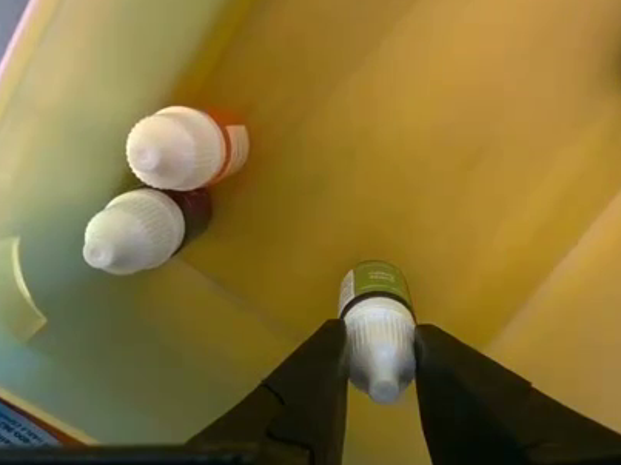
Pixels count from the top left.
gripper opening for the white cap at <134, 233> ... 2 centimeters.
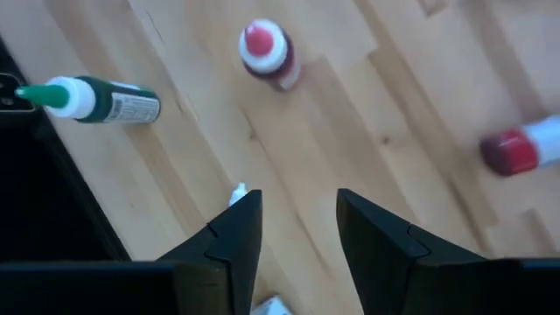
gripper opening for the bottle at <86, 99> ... 3 centimeters.
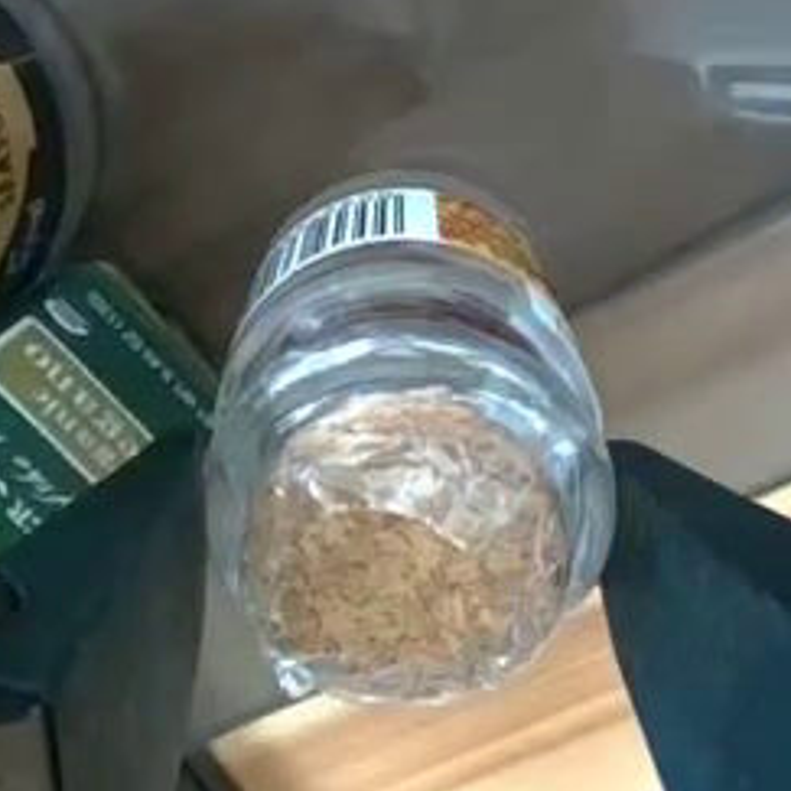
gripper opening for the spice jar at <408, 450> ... 4 centimeters.
